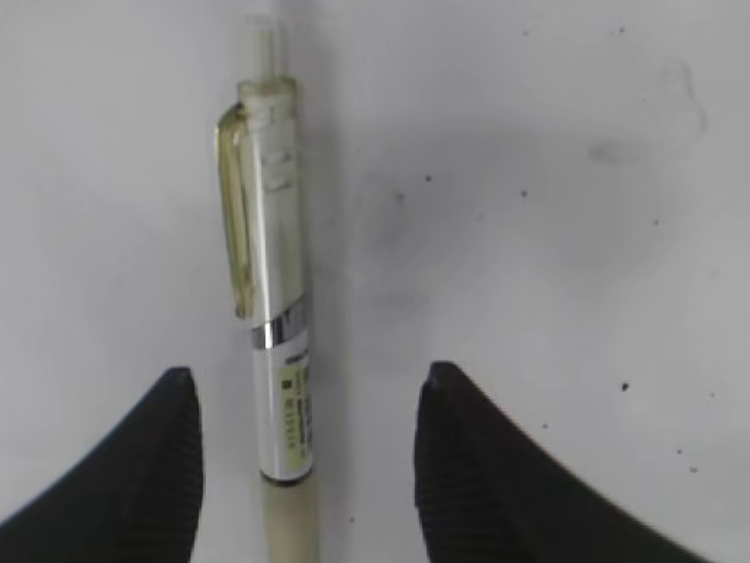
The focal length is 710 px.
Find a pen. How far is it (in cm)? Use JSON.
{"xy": [256, 134], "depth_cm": 12.7}
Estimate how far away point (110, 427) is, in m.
0.16
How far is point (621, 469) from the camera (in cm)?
16.1
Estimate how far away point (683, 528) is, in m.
0.17
